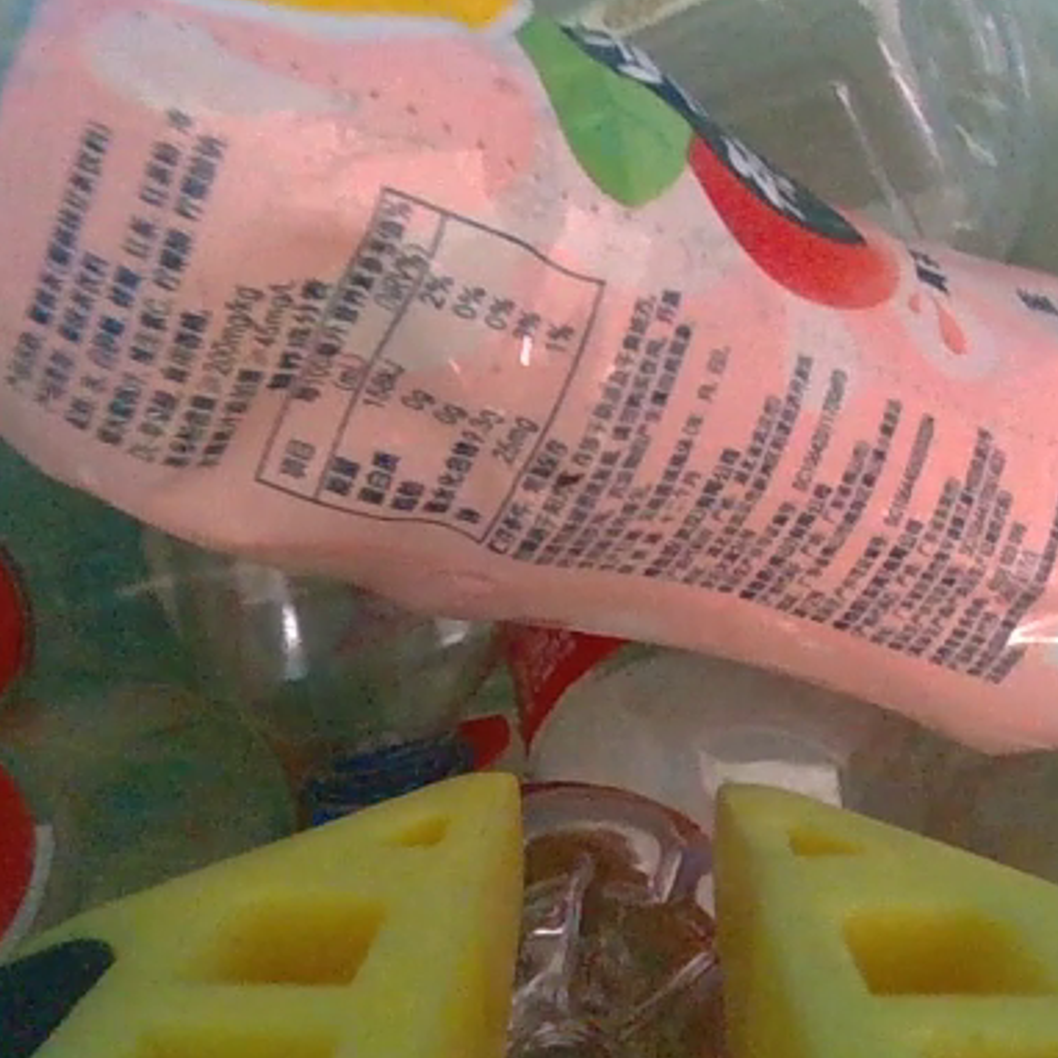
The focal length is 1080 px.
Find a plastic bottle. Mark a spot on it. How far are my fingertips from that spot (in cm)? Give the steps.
Where the fingertips would meet: pixel (615, 837), depth ≈ 9.3 cm
Plastic bottle: pixel (344, 264), depth ≈ 9.4 cm
Ahead = object depth − fingertip depth = 9.4 − 9.3 = 0.1 cm
Right of the fingertips ≈ -2.4 cm
Down from the fingertips ≈ -5.0 cm
Straight-line distance = √(ahead² + right² + down²) = √(0.1² + (-2.4)² + (-5.0)²) = 5.5 cm
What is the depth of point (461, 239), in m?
0.096
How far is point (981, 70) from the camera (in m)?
0.180
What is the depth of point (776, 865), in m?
0.073
